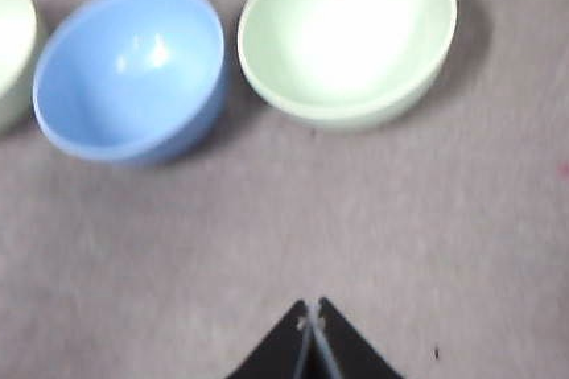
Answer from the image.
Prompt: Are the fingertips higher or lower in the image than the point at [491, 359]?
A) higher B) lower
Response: A

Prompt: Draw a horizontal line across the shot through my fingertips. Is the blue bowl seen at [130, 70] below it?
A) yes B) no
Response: B

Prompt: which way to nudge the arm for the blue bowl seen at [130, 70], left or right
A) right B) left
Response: B

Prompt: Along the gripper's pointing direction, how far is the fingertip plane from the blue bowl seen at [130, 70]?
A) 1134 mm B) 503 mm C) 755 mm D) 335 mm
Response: D

